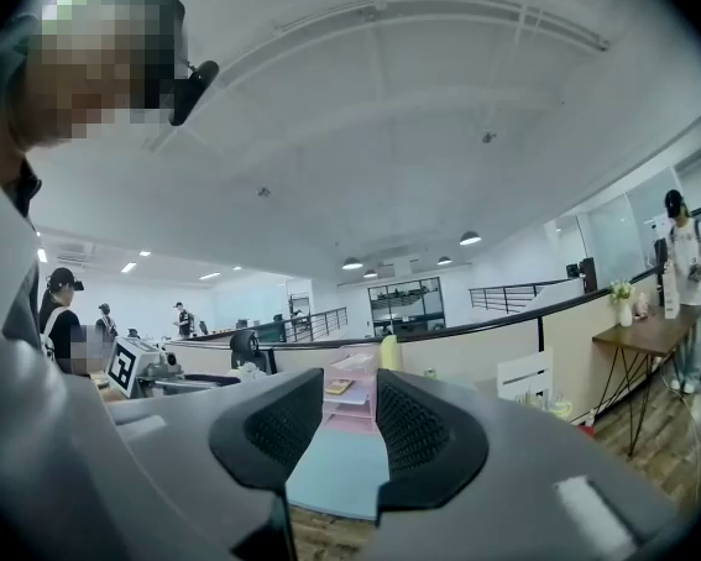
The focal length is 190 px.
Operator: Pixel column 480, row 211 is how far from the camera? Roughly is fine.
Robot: 4.9 metres
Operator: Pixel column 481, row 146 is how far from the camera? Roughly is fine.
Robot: 2.6 metres
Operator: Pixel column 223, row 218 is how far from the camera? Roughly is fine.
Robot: 2.9 metres
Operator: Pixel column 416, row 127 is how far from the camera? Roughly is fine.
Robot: 2.3 metres
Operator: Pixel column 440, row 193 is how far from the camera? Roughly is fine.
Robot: 4.0 metres
